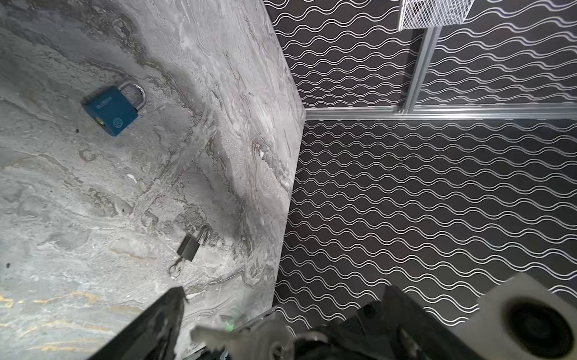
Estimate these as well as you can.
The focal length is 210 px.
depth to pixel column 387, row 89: 0.74 meters
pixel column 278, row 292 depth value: 0.76 meters
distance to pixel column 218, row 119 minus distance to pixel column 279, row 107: -0.25 meters
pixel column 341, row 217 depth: 0.77 meters
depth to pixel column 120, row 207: 0.24 meters
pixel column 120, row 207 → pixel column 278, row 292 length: 0.64 meters
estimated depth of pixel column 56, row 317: 0.20 meters
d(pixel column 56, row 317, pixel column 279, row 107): 0.58 meters
